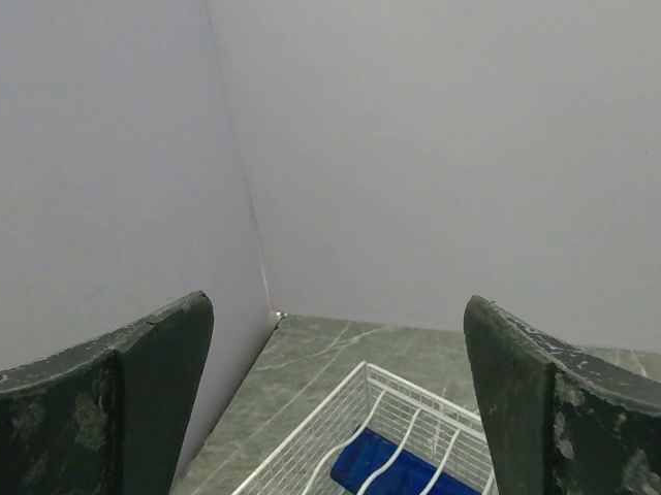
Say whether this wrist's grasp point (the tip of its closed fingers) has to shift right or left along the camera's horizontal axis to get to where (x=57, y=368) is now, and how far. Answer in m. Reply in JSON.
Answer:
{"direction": "left", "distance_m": 0.053}

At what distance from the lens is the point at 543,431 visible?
0.086m

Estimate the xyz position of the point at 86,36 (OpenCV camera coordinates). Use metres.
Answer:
(-0.220, -0.190, 0.412)

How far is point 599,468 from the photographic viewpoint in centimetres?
6.6

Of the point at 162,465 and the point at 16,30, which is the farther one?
the point at 16,30

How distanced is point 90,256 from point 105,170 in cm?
8.4

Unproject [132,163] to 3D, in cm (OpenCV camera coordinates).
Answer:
(-20.4, -8.7, 47.2)

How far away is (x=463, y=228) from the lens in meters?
0.614

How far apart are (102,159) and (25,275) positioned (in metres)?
0.130

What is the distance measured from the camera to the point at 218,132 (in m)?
0.621

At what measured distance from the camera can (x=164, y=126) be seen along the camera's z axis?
518mm

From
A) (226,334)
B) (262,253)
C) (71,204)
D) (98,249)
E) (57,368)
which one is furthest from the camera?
(262,253)

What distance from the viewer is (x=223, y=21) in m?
0.590

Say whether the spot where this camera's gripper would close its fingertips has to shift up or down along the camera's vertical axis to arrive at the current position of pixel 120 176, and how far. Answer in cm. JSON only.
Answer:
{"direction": "up", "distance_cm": 8.9}

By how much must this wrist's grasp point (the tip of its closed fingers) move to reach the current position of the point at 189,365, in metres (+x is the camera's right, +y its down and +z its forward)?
(-0.043, 0.016, -0.019)

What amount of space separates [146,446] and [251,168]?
23.89 inches

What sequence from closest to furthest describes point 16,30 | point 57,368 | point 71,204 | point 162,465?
point 57,368, point 162,465, point 16,30, point 71,204

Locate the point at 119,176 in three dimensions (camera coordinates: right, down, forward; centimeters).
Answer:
(-21.1, -7.1, 45.7)

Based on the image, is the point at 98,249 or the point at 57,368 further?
the point at 98,249

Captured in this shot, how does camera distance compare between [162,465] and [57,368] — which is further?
[162,465]

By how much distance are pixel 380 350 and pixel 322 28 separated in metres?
0.453

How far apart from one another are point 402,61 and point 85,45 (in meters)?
0.339

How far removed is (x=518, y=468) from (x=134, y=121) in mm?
482

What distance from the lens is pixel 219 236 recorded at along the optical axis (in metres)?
0.635

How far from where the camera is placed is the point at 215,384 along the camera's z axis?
632 millimetres

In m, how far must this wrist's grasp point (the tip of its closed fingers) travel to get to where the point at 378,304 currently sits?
0.580

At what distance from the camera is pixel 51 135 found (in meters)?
0.383
